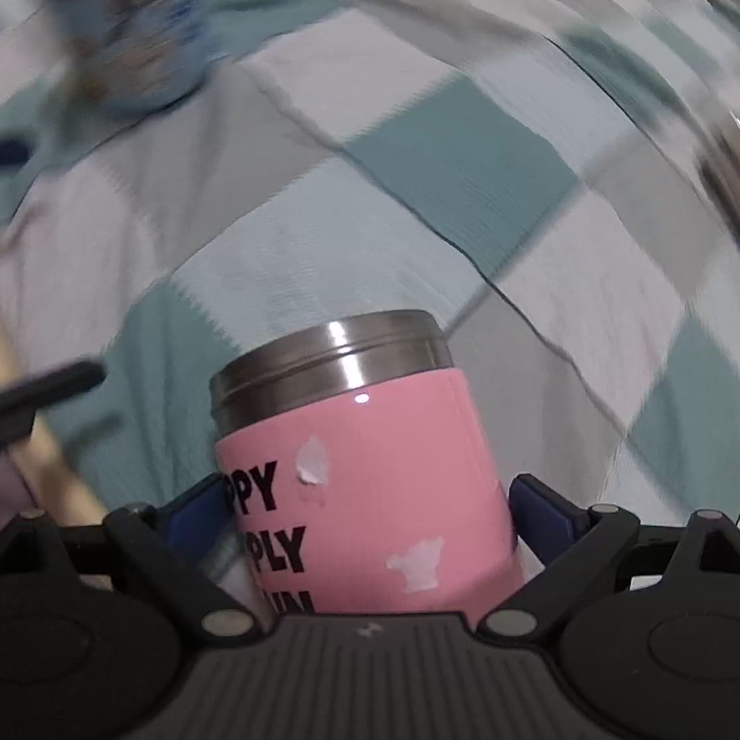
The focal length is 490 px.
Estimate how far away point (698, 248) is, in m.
0.248
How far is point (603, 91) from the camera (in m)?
0.272
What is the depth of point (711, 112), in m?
0.299
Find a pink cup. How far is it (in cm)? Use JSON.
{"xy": [371, 470], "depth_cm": 10.2}
